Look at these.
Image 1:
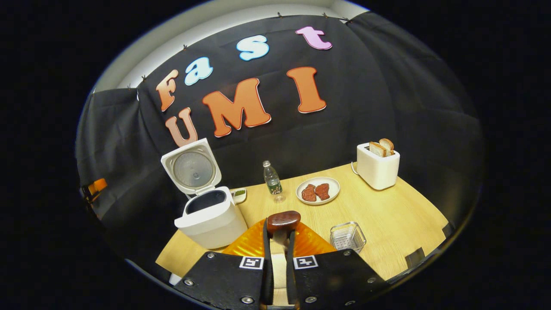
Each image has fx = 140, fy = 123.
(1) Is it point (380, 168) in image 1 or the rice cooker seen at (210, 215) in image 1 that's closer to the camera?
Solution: Looks like the rice cooker seen at (210, 215) in image 1.
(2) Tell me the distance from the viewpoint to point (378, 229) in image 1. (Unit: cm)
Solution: Around 27.2 centimeters.
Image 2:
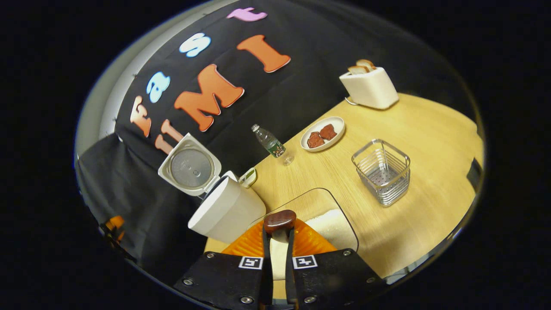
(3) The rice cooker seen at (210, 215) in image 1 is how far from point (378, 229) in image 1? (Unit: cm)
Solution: approx 49.8 centimeters
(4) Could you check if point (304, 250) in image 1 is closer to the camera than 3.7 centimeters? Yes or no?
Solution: No
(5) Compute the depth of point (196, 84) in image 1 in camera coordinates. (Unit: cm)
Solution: Close to 66.4 centimeters.
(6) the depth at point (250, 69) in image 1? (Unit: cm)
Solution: Its depth is about 64.2 centimeters.
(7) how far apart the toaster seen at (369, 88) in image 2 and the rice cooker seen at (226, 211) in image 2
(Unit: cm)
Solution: Looks like 60.2 centimeters.
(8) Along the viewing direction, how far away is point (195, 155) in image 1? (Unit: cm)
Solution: 54.2 centimeters.
